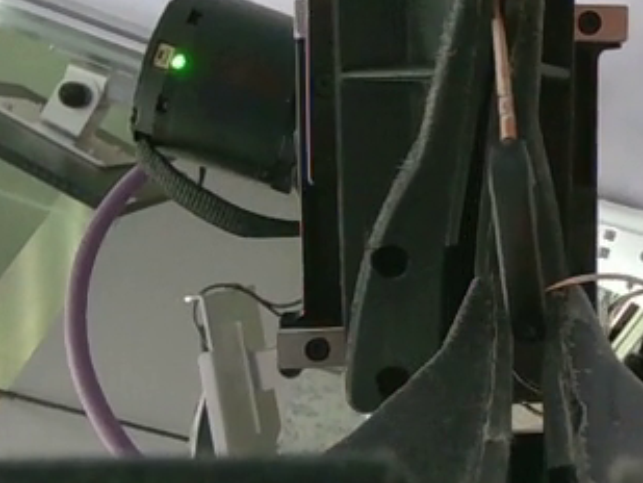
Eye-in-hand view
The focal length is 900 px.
Input: Say the depth of the spot at pixel (x=342, y=146). Answer in a sentence.
Output: From the lens, the spot at pixel (x=342, y=146) is about 20.1 cm away.
Input: From the spot at pixel (x=542, y=321), how far is the spot at pixel (x=564, y=369)? Answer in a sentence.
Output: Between the spot at pixel (x=542, y=321) and the spot at pixel (x=564, y=369), the distance is 2.1 cm.
Input: Depth to the spot at pixel (x=288, y=111), please. Answer in a sentence.
Output: In this image, the depth of the spot at pixel (x=288, y=111) is roughly 27.5 cm.
Input: is the spot at pixel (x=542, y=321) nearer to camera compared to the spot at pixel (x=614, y=190)
Yes or no?
Output: Yes
